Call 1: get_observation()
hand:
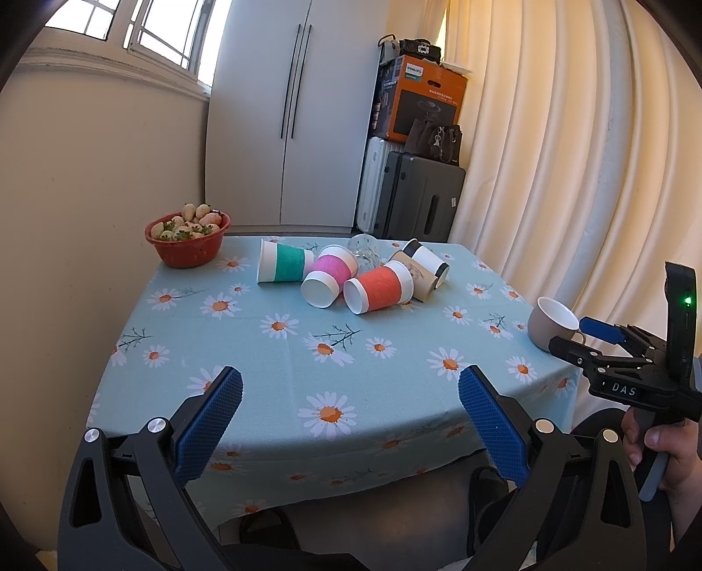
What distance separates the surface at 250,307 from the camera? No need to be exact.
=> About 393 mm
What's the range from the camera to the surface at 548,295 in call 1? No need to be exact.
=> About 879 mm
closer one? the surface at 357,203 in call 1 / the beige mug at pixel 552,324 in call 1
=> The beige mug at pixel 552,324 in call 1
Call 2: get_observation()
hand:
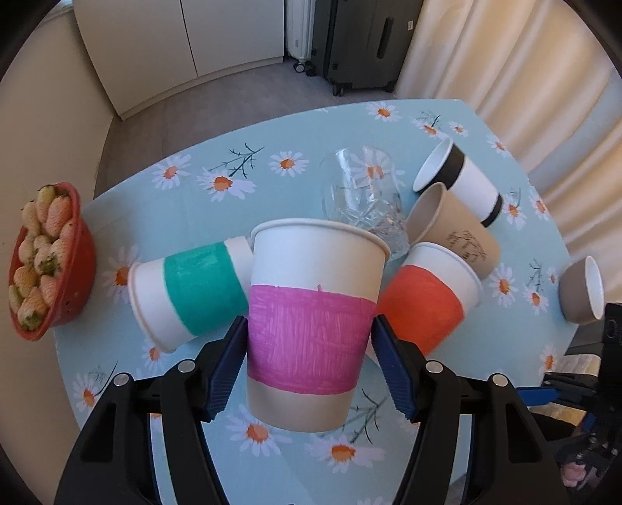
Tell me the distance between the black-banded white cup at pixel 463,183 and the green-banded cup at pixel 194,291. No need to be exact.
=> About 248 mm
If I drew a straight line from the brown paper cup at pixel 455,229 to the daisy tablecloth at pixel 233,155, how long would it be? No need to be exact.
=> About 245 mm
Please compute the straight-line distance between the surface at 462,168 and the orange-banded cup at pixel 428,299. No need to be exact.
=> About 142 mm
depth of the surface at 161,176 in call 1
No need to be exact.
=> About 850 mm
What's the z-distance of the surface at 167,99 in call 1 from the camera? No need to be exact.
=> About 684 mm
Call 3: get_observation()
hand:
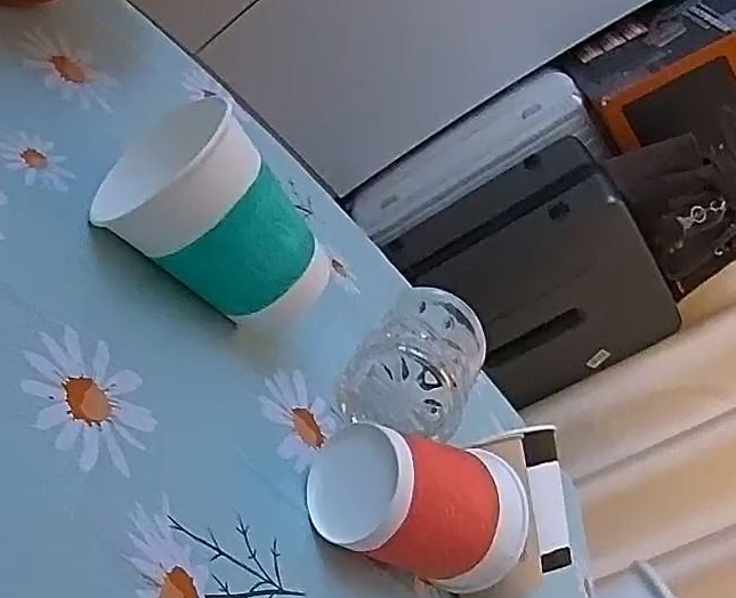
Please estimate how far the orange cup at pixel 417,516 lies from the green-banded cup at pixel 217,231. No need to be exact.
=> About 140 mm
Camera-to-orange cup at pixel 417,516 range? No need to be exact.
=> About 279 mm
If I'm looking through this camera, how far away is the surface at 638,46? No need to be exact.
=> About 1425 mm
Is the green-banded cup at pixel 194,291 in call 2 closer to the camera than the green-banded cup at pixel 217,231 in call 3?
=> Yes
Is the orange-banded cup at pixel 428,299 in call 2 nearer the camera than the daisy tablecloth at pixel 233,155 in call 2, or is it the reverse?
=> The orange-banded cup
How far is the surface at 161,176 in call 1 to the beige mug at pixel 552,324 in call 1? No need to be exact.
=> About 1351 mm
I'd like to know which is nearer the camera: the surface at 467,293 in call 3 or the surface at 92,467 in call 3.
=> The surface at 92,467 in call 3
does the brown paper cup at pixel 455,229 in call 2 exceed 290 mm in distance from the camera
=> No
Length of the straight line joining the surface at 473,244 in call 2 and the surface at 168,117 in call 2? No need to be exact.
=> About 1293 mm
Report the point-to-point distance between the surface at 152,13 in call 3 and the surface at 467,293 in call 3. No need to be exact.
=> About 935 mm
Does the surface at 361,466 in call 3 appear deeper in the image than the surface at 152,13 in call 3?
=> No
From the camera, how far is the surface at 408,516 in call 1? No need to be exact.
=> About 471 mm
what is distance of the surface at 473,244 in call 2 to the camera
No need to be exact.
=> About 172 mm
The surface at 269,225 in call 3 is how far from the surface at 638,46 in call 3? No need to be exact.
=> About 1423 mm
